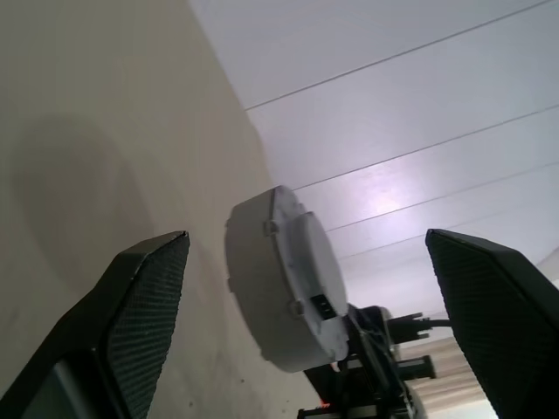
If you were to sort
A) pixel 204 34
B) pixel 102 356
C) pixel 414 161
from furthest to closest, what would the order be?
1. pixel 414 161
2. pixel 204 34
3. pixel 102 356

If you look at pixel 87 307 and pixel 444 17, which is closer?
pixel 87 307

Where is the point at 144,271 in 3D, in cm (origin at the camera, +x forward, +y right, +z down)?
(7.1, -2.8, 1.3)

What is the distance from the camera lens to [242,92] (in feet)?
2.18

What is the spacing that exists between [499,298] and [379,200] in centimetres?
86.5

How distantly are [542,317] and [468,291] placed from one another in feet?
0.07

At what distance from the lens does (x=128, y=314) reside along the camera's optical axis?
6.4cm

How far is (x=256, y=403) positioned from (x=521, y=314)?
0.29 metres

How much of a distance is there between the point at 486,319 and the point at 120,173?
215 mm

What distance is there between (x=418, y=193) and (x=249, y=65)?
550 millimetres

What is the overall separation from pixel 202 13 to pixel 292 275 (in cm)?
55.5

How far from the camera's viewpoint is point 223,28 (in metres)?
0.57

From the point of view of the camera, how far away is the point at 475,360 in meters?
0.08

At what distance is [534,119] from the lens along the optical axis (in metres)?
0.78

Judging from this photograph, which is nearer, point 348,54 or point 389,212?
point 348,54

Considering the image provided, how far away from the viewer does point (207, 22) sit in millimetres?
560

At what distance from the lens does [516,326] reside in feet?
0.21

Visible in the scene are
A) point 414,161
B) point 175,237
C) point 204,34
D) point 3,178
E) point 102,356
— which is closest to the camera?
point 102,356

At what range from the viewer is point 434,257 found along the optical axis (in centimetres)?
10.1

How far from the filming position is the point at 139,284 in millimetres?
68

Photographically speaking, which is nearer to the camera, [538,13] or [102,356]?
[102,356]

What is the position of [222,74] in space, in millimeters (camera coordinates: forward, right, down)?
(643, -105, -257)

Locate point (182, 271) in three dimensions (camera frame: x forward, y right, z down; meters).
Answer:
(0.100, -0.028, 0.018)
